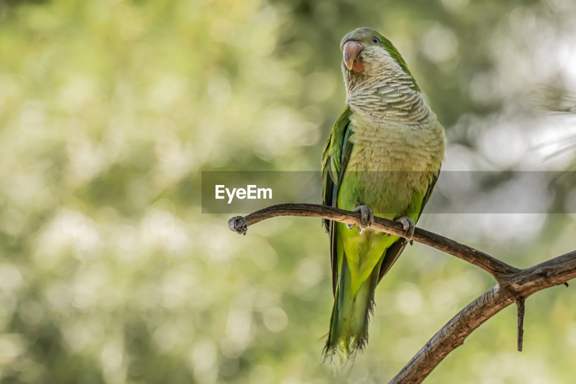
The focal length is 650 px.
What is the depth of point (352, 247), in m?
0.621
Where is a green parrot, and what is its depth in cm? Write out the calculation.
Position in the image: (375, 178)
Edge pixels: (352, 355), (391, 43)
Size in pixels = sqrt((391 - 352)**2 + (355 - 43)**2) = 314 px
Physical size ~ 28.3 cm
Depth = focal length * physical size / size in pixels = 650 * 28.3 / 314 = 58.6 cm
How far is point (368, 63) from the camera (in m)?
0.603
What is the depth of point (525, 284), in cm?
44.6
